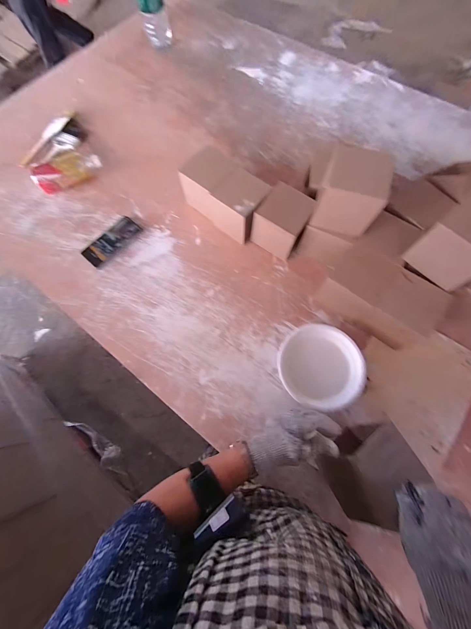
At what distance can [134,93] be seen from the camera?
88.2 centimetres

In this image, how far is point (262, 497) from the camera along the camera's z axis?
1.313ft

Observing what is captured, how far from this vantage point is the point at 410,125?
802 mm

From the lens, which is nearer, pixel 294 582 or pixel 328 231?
pixel 294 582

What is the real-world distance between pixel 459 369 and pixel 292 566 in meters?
0.562

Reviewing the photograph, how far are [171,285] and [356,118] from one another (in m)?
0.827

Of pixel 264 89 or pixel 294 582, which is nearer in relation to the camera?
pixel 294 582

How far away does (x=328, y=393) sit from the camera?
511mm

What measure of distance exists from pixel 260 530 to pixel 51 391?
1.314 meters

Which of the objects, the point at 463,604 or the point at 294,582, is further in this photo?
the point at 463,604

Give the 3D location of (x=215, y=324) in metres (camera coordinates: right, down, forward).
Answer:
(-0.049, 0.023, 0.597)

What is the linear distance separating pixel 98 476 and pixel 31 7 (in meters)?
2.594

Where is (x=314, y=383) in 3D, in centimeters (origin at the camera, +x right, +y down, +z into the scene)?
(16.8, 14.6, 52.4)

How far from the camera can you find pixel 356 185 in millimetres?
500

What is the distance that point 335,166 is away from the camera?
53.1cm

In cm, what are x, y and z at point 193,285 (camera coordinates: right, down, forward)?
(-10.6, -7.5, 63.2)

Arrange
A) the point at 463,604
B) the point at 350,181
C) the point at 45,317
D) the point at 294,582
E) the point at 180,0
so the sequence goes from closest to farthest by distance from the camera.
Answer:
the point at 294,582
the point at 463,604
the point at 350,181
the point at 180,0
the point at 45,317

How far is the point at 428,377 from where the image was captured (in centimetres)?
54.3

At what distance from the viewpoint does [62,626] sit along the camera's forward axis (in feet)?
0.599

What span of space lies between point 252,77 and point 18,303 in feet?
5.277

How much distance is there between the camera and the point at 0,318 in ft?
4.564

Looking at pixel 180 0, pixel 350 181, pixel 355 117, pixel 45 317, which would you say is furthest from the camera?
pixel 45 317

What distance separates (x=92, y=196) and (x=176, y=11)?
38.51 inches
